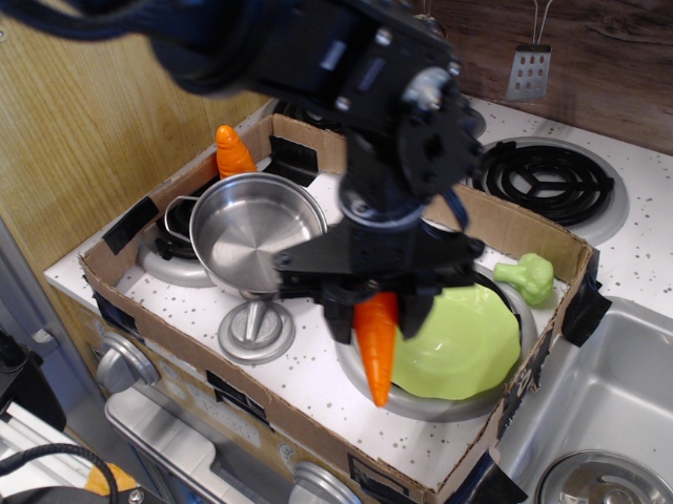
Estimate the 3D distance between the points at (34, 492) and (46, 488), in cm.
0.5
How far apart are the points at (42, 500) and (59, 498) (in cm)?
0.7
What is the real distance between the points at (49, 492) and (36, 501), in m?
0.006
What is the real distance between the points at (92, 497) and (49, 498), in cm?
1.8
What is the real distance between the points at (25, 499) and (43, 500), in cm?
0.8
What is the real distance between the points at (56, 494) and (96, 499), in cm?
1.8
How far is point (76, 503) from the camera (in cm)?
26.9
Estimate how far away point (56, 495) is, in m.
0.273
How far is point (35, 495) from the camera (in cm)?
27.3
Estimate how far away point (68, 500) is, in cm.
27.1
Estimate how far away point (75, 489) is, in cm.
27.4
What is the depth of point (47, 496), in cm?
27.3
